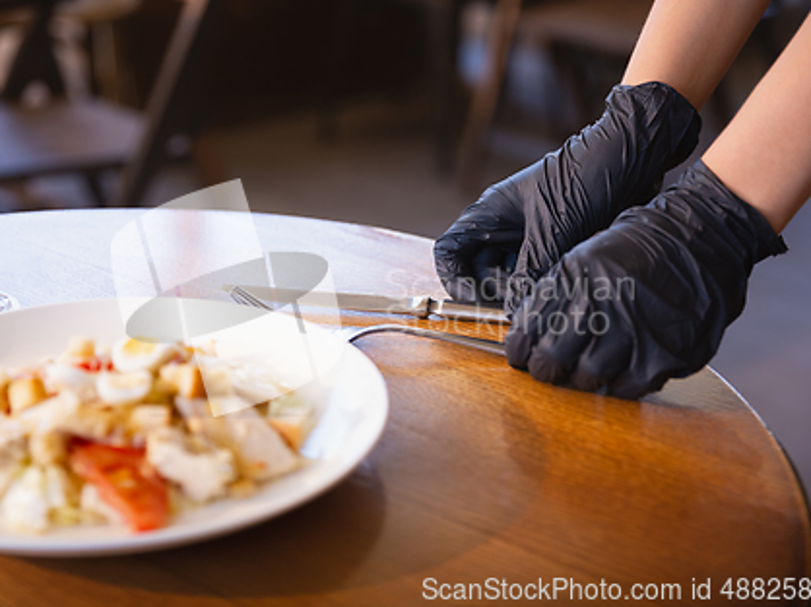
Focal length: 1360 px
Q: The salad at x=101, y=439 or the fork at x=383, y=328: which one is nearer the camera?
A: The salad.
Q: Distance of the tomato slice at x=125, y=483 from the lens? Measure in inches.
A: About 24.5 inches.
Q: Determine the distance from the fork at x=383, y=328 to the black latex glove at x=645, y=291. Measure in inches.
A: About 6.3 inches.
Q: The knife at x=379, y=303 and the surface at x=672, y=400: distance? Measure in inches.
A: About 7.6 inches.
